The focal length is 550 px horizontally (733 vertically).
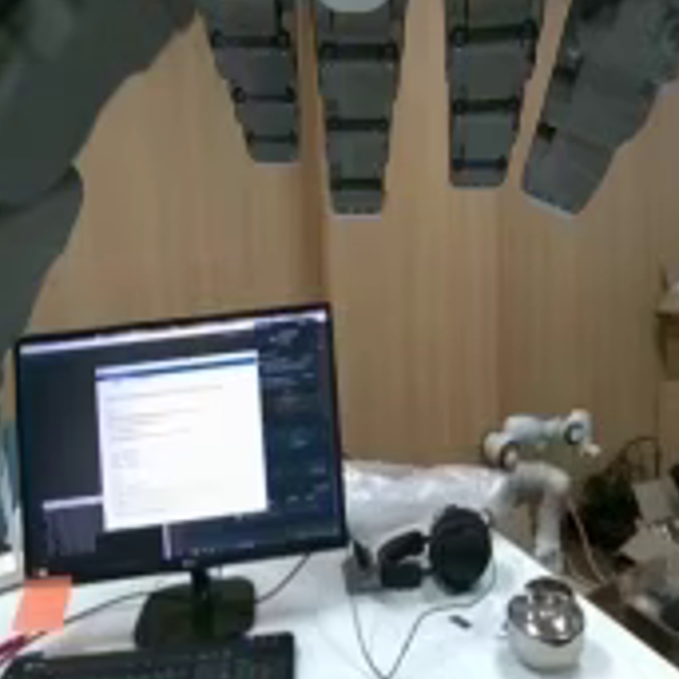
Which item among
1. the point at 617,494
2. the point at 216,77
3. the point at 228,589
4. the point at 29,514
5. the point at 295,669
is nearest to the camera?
the point at 295,669

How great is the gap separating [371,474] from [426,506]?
129mm

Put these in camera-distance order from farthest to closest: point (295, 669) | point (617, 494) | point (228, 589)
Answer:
point (617, 494) → point (228, 589) → point (295, 669)

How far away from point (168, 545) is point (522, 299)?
2540 millimetres

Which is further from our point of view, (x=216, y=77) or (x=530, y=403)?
(x=530, y=403)

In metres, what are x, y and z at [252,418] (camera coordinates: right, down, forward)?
(-0.152, 0.105, 0.941)

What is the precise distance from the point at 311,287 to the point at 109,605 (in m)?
1.839

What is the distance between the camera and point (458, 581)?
0.959 meters

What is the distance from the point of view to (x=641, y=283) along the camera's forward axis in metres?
3.163

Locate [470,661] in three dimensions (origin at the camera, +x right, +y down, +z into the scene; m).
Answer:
(0.192, 0.356, 0.783)

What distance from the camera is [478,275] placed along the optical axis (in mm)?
2705

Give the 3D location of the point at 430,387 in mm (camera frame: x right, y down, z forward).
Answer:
(444, 178, 2671)

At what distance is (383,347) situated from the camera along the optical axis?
2.631 m

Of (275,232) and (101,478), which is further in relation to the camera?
(275,232)

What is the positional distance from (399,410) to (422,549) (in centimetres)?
159.5

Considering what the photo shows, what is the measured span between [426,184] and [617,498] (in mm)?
1681

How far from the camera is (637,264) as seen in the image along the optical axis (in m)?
3.157

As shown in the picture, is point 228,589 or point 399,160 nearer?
point 228,589

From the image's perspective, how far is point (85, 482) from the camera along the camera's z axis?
899 millimetres

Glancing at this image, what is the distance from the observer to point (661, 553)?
2.155 meters

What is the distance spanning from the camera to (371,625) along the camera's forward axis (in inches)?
34.72

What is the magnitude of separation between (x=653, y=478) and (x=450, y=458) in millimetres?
1372

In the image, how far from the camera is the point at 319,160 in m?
2.691
